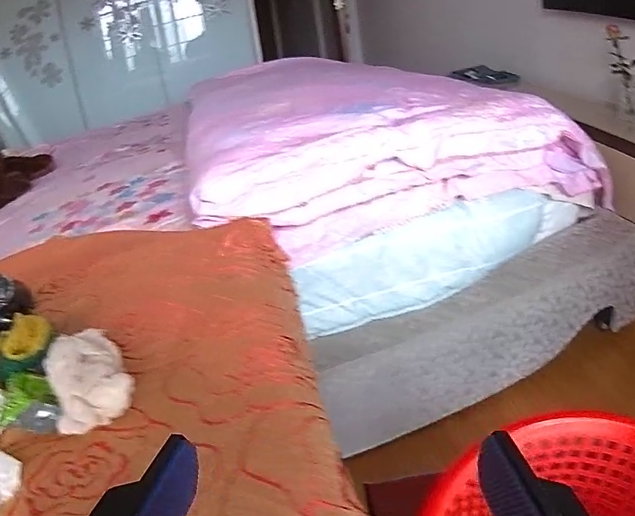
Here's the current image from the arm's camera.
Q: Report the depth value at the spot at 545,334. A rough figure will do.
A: about 89cm
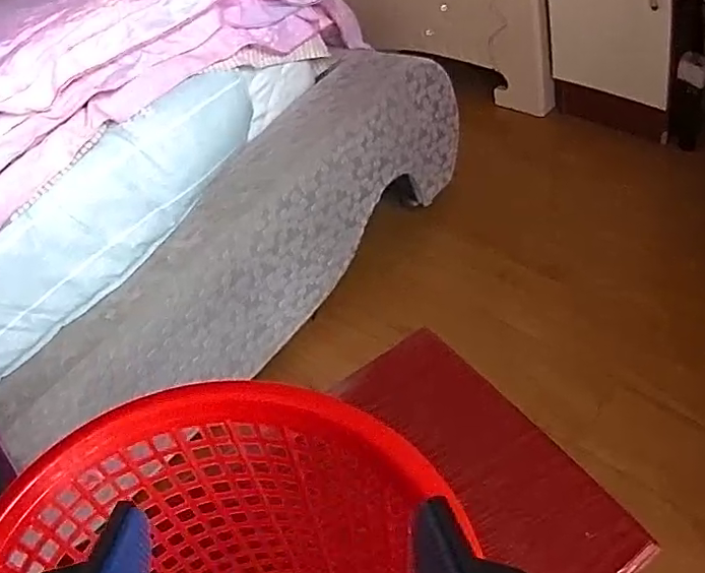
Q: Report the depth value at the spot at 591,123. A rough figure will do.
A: about 132cm
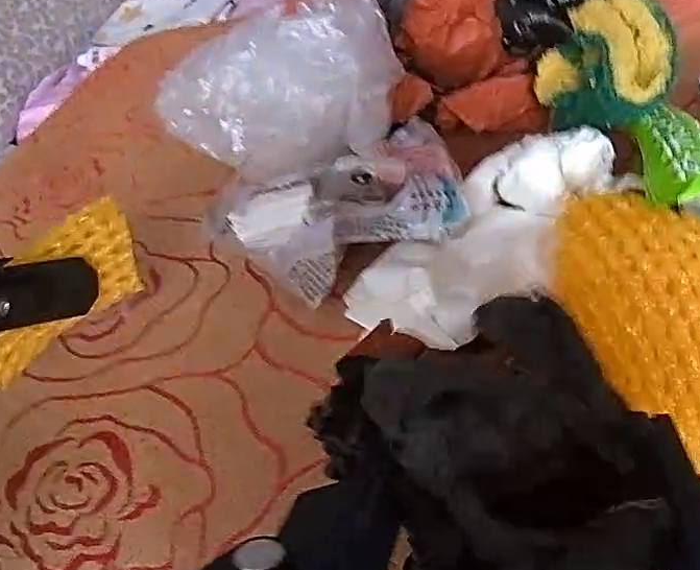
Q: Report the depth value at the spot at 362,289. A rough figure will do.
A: about 19cm
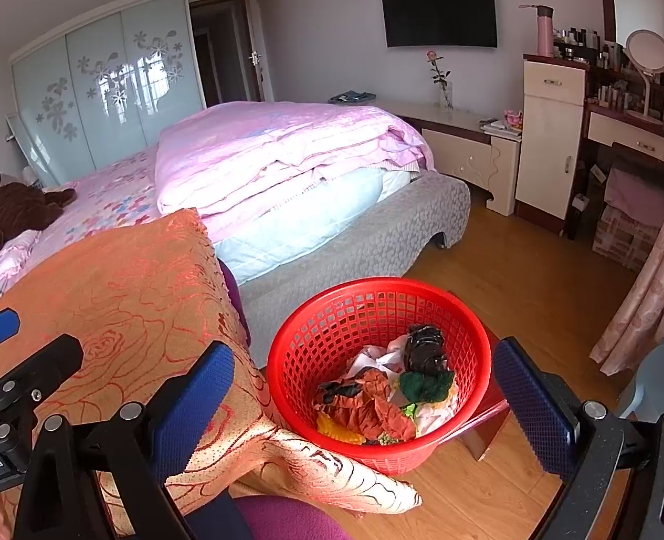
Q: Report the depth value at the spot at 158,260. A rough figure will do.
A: about 38cm
